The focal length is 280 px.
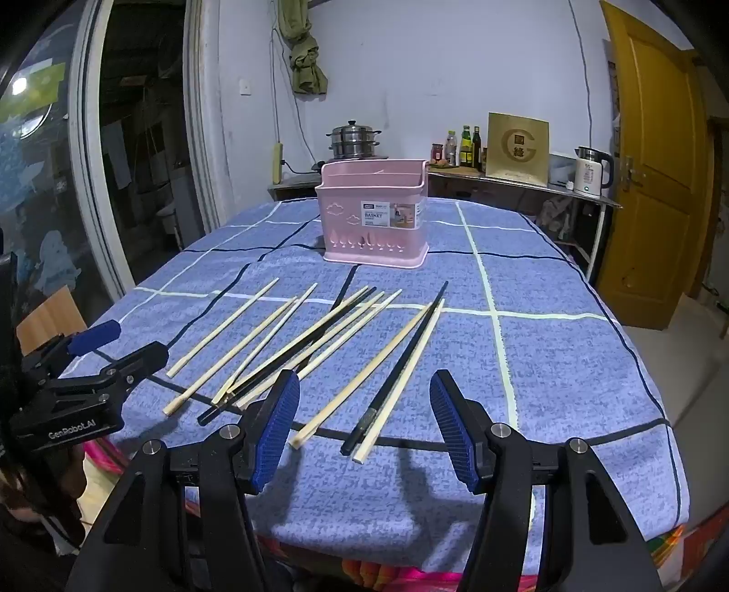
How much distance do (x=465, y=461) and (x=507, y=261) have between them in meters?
0.367

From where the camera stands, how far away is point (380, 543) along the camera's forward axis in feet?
0.352

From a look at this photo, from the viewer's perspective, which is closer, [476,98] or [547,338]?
[547,338]

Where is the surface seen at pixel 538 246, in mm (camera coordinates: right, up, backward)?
(307, 104, -413)

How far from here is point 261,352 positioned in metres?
0.248

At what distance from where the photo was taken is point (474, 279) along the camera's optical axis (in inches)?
12.88

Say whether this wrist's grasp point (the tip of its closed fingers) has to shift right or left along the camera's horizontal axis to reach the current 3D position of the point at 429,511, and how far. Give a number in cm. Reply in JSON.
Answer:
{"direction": "right", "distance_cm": 3.6}

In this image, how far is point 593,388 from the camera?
16.8 centimetres

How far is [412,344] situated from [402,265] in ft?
0.513

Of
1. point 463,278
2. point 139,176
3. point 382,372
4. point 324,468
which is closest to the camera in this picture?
point 324,468

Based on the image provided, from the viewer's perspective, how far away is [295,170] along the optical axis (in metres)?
1.564

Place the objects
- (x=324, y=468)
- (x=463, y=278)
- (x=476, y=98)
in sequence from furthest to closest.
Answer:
(x=476, y=98) > (x=463, y=278) > (x=324, y=468)

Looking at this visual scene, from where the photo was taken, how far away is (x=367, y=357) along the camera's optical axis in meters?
0.235

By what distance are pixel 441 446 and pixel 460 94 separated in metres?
1.769

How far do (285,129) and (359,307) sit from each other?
1565mm

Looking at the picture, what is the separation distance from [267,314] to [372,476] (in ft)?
0.698

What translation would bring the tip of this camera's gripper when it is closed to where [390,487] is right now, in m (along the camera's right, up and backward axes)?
(0.015, -0.069, -0.008)

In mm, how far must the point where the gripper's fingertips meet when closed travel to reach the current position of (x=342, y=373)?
96

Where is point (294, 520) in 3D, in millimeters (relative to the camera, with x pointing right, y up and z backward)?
(-38, -120, -120)

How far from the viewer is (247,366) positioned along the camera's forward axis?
233 millimetres

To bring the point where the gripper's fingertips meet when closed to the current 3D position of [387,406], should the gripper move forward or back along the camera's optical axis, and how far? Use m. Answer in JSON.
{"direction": "forward", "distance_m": 0.059}

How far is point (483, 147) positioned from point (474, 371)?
63.15 inches

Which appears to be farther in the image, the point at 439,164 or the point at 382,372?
the point at 439,164

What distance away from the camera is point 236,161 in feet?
3.743

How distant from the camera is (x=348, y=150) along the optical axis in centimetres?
132.5

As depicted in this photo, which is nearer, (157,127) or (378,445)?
(378,445)

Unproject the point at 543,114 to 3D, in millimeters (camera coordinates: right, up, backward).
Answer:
(1052, 1112, -1078)
